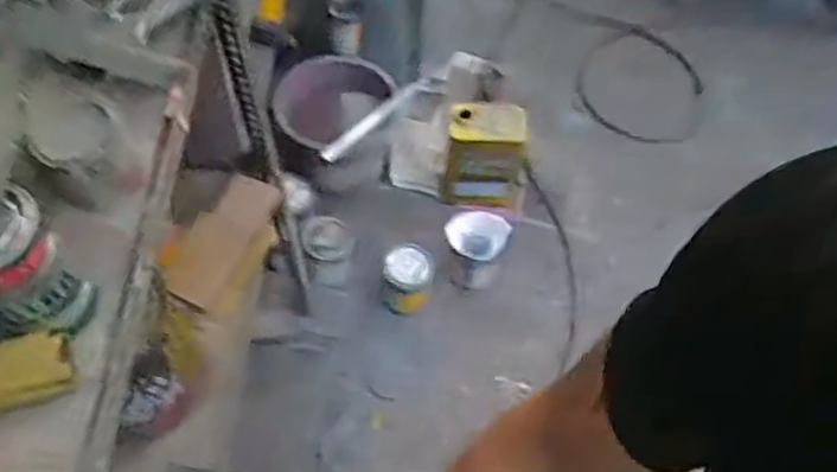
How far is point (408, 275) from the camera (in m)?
1.491
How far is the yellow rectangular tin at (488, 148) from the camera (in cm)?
167.7
